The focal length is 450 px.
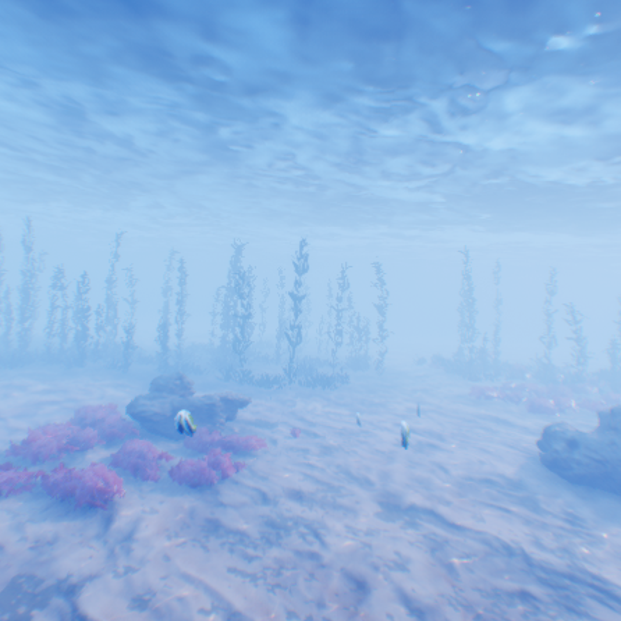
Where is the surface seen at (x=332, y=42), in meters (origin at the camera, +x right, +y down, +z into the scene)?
(0.65, -8.30, 13.07)

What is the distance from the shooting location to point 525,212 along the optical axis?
36.9 m

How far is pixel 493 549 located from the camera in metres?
9.63

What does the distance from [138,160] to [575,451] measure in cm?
2608

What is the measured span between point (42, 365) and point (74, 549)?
67.9 ft

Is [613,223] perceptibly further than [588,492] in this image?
Yes

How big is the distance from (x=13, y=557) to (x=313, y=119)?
1776 cm

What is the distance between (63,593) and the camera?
7259 mm

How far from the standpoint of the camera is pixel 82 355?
82.4 feet

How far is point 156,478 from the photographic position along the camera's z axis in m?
11.7

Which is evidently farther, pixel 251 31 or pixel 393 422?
pixel 393 422

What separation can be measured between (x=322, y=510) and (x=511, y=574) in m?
3.90

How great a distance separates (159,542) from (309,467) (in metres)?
5.21

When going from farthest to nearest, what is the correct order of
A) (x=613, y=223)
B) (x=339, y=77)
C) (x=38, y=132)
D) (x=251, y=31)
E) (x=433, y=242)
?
(x=433, y=242) → (x=613, y=223) → (x=38, y=132) → (x=339, y=77) → (x=251, y=31)

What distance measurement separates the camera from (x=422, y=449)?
15.5 meters

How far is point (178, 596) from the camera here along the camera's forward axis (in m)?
7.44

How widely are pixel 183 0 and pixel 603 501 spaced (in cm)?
1727

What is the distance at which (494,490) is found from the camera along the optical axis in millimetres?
12550

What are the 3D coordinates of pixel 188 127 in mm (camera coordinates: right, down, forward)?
(-5929, -8919, 20576)

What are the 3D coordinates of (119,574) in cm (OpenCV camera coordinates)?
(-326, 442, 784)

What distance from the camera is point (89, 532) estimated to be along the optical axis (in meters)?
9.00

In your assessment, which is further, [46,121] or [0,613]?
[46,121]

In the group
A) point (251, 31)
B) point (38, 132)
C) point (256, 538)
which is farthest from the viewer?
point (38, 132)
